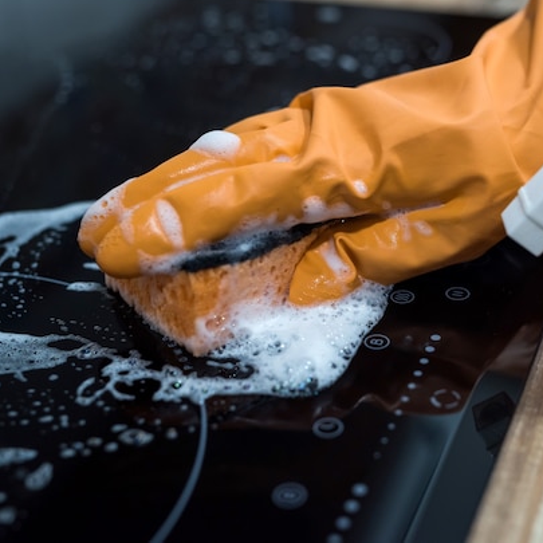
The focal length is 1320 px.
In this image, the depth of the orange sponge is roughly 21.4 inches.
